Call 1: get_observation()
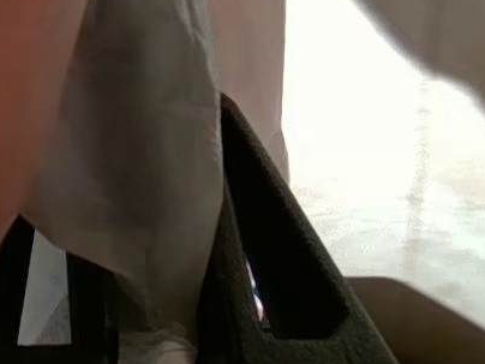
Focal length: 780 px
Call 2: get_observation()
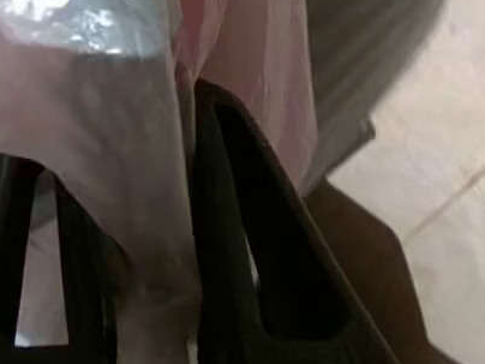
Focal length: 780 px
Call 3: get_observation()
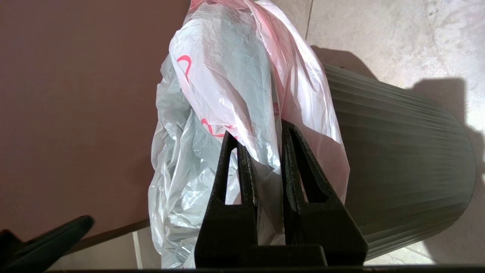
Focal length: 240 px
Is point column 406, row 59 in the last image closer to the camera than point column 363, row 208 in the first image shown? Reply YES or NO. YES
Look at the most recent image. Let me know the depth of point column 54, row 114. 17.6 inches
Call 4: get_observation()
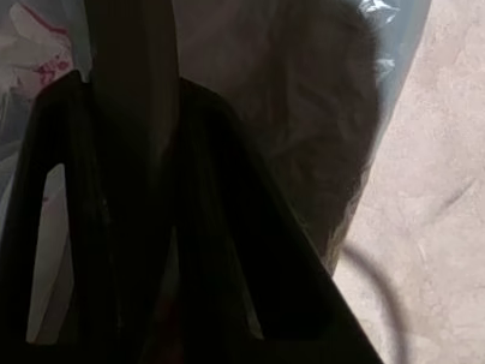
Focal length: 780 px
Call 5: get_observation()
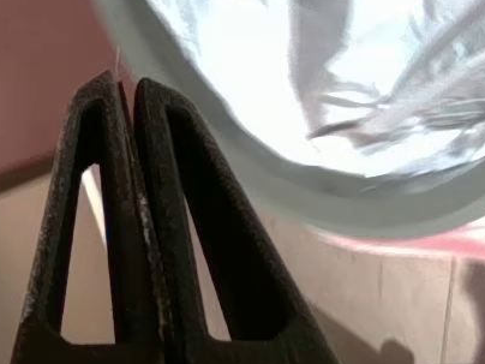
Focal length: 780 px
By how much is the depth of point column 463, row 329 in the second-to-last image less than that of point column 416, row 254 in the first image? 3.4 inches
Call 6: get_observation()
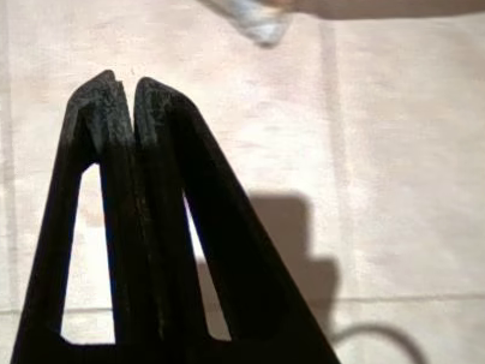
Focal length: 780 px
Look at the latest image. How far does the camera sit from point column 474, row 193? 28.3 inches
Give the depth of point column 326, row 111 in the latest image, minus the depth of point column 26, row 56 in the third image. 12.4 inches
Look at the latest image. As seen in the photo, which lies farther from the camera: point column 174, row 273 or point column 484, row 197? point column 484, row 197
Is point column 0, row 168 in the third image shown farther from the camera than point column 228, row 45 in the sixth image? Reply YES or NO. NO
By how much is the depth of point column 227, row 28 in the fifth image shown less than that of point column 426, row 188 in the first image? 6.3 inches
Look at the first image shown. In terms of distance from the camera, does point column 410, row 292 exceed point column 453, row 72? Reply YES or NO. YES
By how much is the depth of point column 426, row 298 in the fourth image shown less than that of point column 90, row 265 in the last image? 11.0 inches
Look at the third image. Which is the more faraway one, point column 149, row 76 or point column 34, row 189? point column 149, row 76
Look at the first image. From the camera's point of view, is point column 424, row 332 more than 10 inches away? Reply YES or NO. YES
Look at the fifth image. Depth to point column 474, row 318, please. 26.6 inches
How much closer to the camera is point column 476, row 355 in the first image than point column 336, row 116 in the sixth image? 4.7 inches
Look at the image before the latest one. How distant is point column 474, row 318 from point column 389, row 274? 3.9 inches
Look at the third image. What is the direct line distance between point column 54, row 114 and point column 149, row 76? 8.0 inches
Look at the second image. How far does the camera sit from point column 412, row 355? 25.2 inches
